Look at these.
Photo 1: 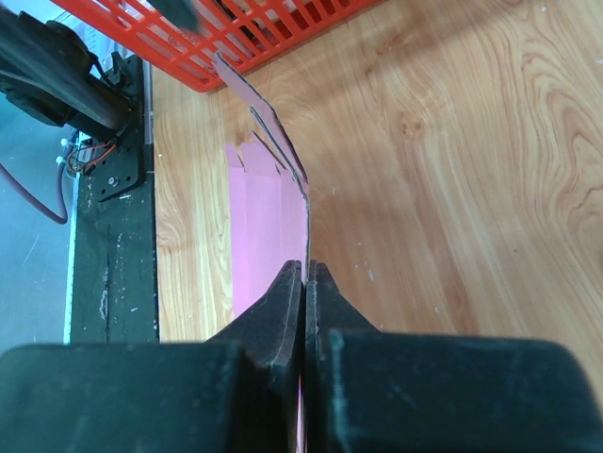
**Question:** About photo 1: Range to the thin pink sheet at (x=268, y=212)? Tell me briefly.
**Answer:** Somewhere near 14 inches.

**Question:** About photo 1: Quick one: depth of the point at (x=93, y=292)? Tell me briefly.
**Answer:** Looks like 17 inches.

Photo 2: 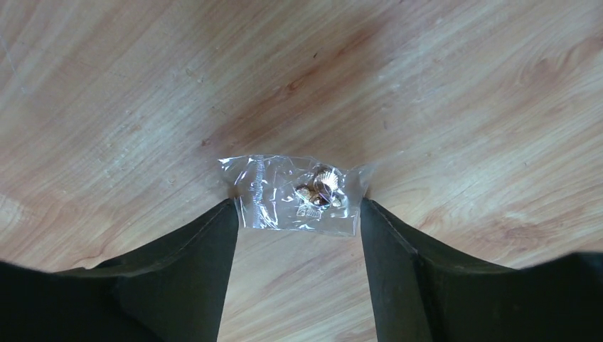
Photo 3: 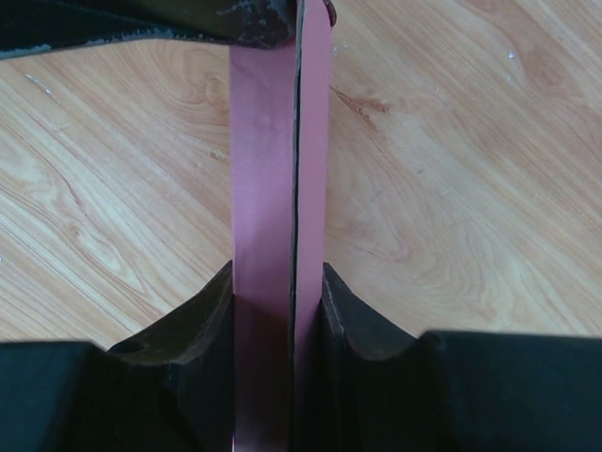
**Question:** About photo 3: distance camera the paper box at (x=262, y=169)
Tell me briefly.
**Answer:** Roughly 4 inches from the viewpoint.

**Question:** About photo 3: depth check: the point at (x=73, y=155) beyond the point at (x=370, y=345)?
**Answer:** yes

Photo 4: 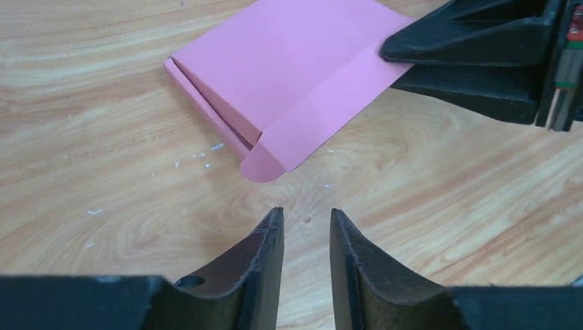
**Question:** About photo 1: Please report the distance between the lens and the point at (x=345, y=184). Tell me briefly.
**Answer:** 13 inches.

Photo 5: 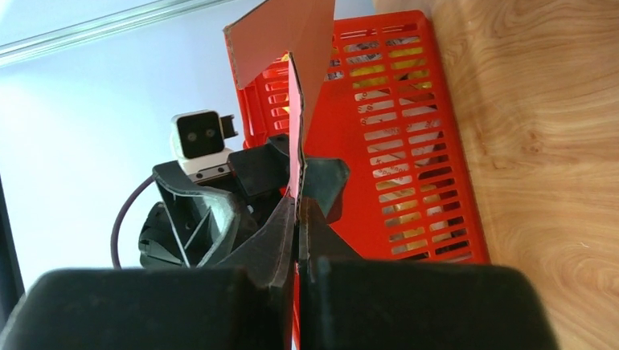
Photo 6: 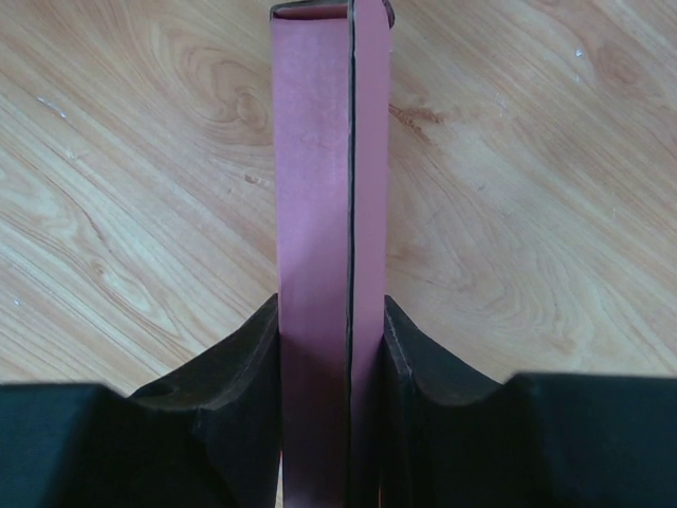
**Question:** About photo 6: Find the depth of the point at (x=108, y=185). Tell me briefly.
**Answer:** The point at (x=108, y=185) sits about 7 inches away.

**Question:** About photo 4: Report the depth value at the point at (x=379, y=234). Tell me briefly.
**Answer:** Its depth is about 9 inches.

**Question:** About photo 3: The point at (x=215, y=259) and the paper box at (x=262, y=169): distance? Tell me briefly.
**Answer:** 4 inches or so.

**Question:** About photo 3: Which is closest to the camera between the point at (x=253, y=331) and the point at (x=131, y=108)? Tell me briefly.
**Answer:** Closer: the point at (x=253, y=331)

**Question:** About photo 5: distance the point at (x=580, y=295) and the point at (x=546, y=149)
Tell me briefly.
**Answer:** Straight line: 4 inches.

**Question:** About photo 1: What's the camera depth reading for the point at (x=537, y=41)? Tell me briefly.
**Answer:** Roughly 12 inches.

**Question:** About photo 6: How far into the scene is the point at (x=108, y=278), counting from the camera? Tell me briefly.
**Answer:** Roughly 7 inches from the viewpoint.

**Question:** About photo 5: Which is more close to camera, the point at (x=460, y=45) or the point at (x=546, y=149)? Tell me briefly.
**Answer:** The point at (x=546, y=149) is closer.

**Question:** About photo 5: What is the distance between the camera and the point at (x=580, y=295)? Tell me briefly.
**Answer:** About 10 inches.

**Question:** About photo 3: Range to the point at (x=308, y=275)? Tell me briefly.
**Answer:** 4 inches or so.

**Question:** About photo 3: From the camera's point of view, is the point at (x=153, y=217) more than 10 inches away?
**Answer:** no

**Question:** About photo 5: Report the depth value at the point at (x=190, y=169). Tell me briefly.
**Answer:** I'd estimate 12 inches.

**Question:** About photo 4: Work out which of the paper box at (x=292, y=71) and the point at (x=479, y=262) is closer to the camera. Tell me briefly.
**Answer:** The paper box at (x=292, y=71), it seems.

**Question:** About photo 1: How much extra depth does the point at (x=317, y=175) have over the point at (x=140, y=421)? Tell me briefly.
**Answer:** 13 inches behind.

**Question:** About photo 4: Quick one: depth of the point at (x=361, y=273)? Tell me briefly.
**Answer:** 3 inches or so.

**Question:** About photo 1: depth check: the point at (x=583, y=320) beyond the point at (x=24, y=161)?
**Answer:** no

